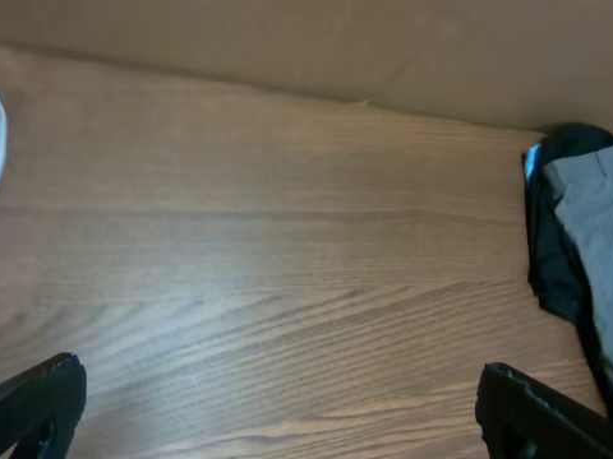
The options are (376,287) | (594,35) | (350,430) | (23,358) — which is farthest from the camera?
(594,35)

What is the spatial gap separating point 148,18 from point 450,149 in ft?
1.471

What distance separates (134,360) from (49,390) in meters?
0.292

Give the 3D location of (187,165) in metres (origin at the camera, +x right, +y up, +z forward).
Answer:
(-0.125, 0.067, 0.425)

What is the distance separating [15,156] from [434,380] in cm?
48.6

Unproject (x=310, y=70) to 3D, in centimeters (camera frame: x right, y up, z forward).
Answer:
(0.5, 19.4, 50.5)

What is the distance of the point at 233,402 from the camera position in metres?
0.369

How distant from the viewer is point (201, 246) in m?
0.404

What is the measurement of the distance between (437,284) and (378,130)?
0.723 ft

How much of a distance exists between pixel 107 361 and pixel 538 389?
13.32 inches

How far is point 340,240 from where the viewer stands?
484 mm

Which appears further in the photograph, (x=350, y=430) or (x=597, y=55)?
(x=597, y=55)

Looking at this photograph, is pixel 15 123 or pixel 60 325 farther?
pixel 15 123

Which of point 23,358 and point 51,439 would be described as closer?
point 51,439

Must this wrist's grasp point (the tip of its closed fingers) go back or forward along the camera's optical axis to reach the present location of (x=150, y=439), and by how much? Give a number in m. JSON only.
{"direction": "forward", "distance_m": 0.234}

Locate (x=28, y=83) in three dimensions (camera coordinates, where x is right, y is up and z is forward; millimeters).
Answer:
(-264, 139, 377)

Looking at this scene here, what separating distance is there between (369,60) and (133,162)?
305 millimetres

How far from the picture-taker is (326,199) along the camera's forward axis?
0.494 metres

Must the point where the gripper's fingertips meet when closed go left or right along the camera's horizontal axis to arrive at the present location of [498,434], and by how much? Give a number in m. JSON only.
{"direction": "right", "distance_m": 0.047}

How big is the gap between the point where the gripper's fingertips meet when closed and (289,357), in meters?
0.327

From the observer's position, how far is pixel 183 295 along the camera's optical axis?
0.380 m

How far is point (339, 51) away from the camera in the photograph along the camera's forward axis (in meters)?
0.484

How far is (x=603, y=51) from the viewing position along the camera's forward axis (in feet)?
1.920

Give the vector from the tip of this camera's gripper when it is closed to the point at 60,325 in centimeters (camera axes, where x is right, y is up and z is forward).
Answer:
(-19.4, -4.5, 23.1)

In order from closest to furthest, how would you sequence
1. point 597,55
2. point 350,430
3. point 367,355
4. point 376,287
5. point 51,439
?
1. point 51,439
2. point 350,430
3. point 367,355
4. point 376,287
5. point 597,55

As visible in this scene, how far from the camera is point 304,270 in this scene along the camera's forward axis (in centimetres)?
44.9

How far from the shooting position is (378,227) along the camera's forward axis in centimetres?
51.7
